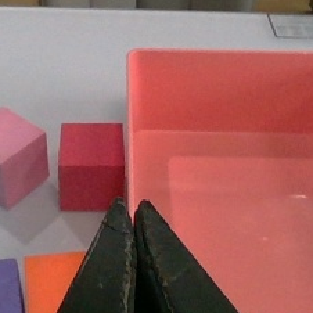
**Question:** The spot at [100, 119] — depth? Report lengths in cm.
**Answer:** 64.5 centimetres

**Question:** Tell me the distance from the camera to the spot at [137, 161]. Report lengths in cm.
**Answer:** 59.1 centimetres

**Question:** How distant is the spot at [6, 175] from the spot at [259, 297]? Report lengths in cm.
**Answer:** 24.4 centimetres

**Question:** Let me know whether the spot at [176, 165] is farther from the camera than 100 centimetres.
**Answer:** no

**Question:** What's the distance to the spot at [259, 297] from the camera position? Report lengths in cm.
**Answer:** 48.3 centimetres

**Question:** Guess how far the spot at [263, 186] is from the lens. Report lengths in cm.
**Answer:** 57.8 centimetres

